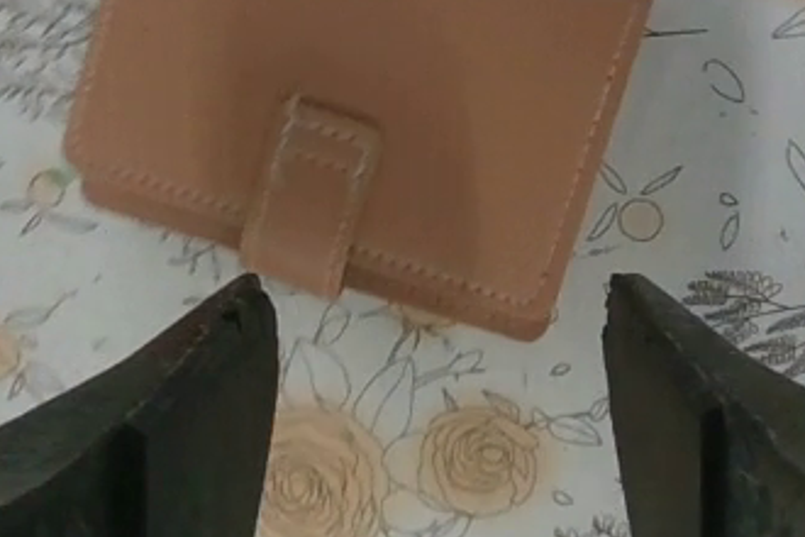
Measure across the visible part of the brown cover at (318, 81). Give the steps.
Actual size ≈ 10.2 cm
Edge pixels: (99, 14), (595, 167)
Size in pixels = √((595 − 99)² + (167 − 14)²) = 519 px
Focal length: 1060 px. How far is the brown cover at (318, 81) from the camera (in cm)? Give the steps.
Depth = focal length × actual size ÷ size in pixels = 1060 × 10.2 ÷ 519 = 20.8 cm
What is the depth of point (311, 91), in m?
0.21
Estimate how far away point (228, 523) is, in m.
0.12
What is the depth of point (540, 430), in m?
0.23
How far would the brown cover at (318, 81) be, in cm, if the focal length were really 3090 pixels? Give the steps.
Depth = focal length × actual size ÷ size in pixels = 3090 × 10.2 ÷ 519 = 60.7 cm
